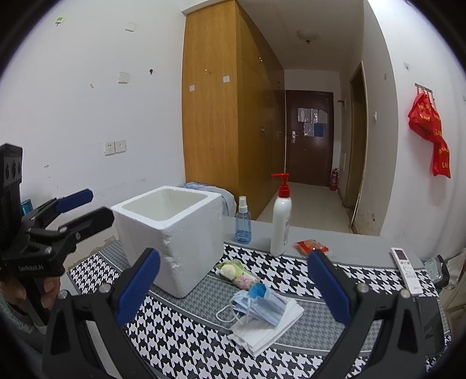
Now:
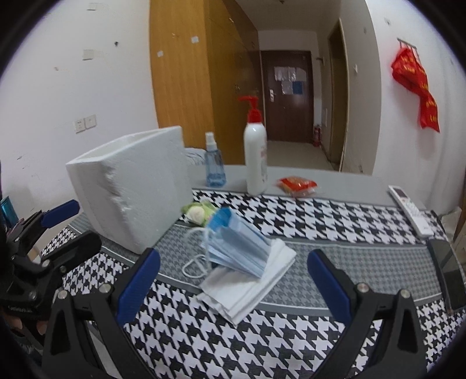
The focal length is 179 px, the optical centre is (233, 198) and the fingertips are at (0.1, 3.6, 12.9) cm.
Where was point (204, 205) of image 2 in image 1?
[235, 264]
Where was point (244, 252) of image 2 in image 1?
[269, 311]
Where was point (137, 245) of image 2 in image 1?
[178, 292]
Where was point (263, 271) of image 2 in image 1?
[279, 322]
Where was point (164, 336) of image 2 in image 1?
[200, 363]
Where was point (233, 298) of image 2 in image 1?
[255, 339]
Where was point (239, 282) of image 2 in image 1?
[261, 328]
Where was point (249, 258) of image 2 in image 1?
[271, 314]
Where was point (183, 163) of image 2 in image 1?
[220, 227]
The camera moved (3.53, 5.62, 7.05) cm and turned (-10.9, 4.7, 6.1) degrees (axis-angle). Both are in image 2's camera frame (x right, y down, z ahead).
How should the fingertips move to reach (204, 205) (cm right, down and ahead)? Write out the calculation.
Same point in image 1: (235, 264)
Lens distortion: too large to triangulate
Estimated depth ≈ 29.5 cm
Right of the camera = (x − centre x) × depth / focal length = (204 − 233) × 29.5 / 179 = -4.8 cm
Down from the camera = (y − centre y) × depth / focal length = (205 − 198) × 29.5 / 179 = 1.2 cm
From the fingertips = (right, down, depth) − fingertips = (-4.8, 1.2, 29.5) − (0.1, 3.6, 12.9) = (-4.9, -2.4, 16.6) cm
If I closed now, would that point be between the fingertips? no
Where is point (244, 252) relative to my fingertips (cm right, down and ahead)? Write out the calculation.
Same point in image 1: (269, 311)
Lens distortion: too large to triangulate
Estimated depth ≈ 16.9 cm
Right of the camera = (x − centre x) × depth / focal length = (244 − 233) × 16.9 / 179 = 1.0 cm
Down from the camera = (y − centre y) × depth / focal length = (252 − 198) × 16.9 / 179 = 5.1 cm
From the fingertips = (right, down, depth) − fingertips = (1.0, 5.1, 16.9) − (0.1, 3.6, 12.9) = (0.9, 1.5, 4.0) cm
If I closed now, would that point be between the fingertips? no
